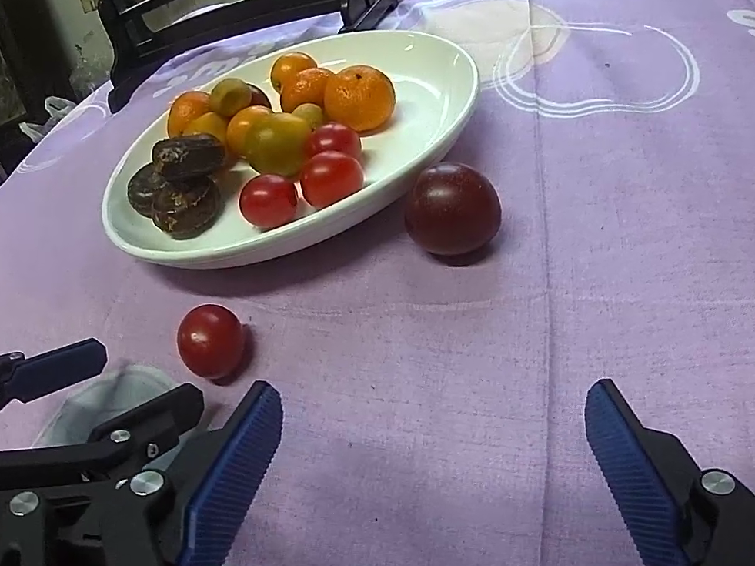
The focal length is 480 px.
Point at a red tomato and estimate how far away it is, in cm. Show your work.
Location: (332, 177)
Edge pixels: (302, 189), (358, 163)
Size in pixels = √((358 - 302)² + (189 - 163)²) = 62 px
Physical size ≈ 3.1 cm
Distance from the camera = focal length × physical size / size in pixels = 480 × 3.1 / 62 = 24.0 cm
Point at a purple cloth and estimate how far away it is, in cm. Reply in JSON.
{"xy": [725, 236], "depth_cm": 18.5}
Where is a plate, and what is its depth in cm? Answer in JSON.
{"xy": [434, 76], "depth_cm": 30.5}
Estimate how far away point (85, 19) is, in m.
1.103
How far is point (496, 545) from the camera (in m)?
0.128
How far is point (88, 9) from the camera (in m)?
0.912
